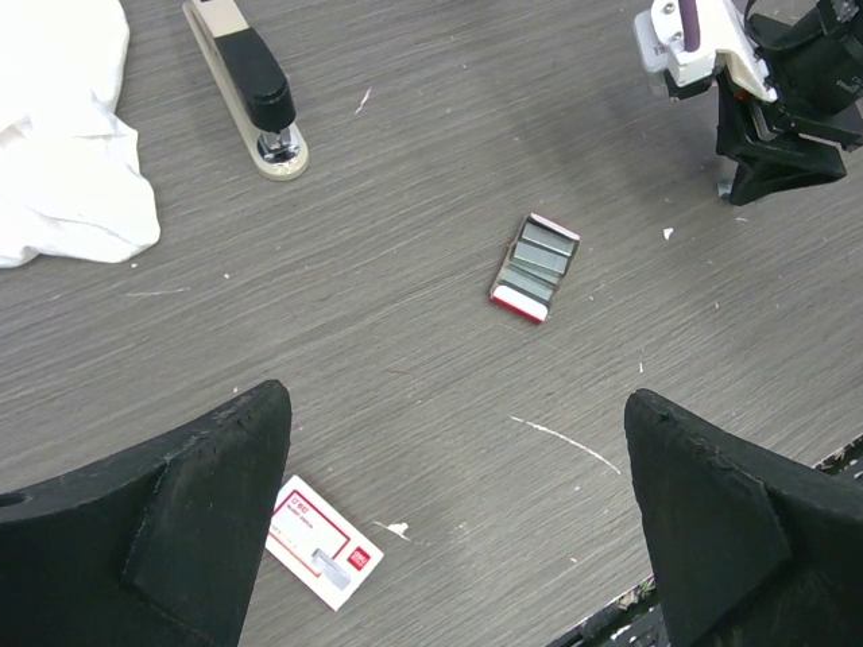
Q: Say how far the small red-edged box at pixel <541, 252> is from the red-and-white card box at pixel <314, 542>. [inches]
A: 9.0 inches
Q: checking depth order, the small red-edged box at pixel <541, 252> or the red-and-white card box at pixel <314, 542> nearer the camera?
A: the red-and-white card box
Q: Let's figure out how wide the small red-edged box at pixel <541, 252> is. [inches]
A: 1.6 inches
